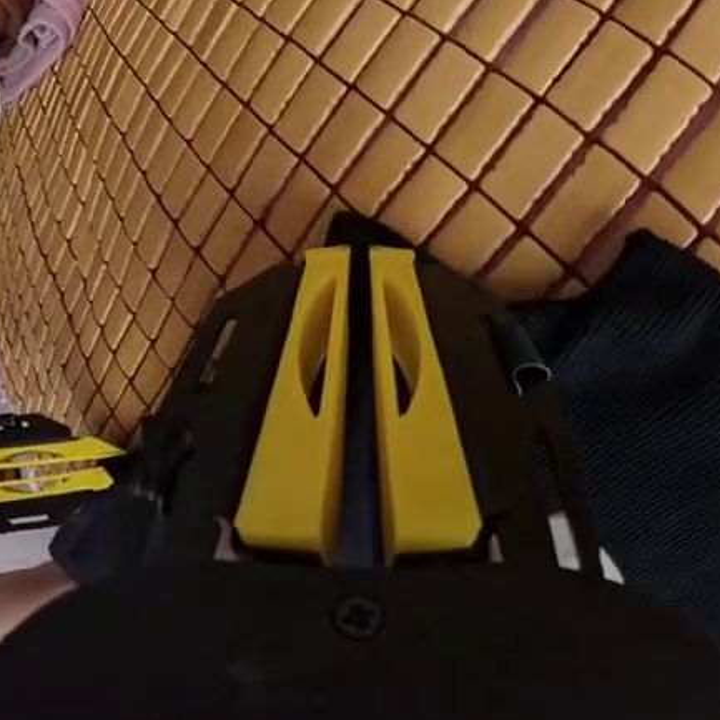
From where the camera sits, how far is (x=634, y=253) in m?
0.107

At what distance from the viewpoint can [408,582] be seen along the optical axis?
5.5 cm

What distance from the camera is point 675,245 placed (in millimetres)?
108

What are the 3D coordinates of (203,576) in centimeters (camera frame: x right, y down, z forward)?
(-1.9, 2.8, 5.5)

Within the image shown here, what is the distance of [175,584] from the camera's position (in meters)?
0.054

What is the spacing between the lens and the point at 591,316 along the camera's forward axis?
0.115m

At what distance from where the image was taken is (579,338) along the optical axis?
0.117 metres

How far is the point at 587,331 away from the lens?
11.6 cm

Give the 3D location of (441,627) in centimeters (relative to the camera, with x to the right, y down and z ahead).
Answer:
(0.9, 3.2, 5.1)

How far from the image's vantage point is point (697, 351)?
0.336 feet

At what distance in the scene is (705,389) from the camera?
0.103 m

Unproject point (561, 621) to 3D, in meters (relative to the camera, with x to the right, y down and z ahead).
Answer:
(0.023, 0.033, 0.050)
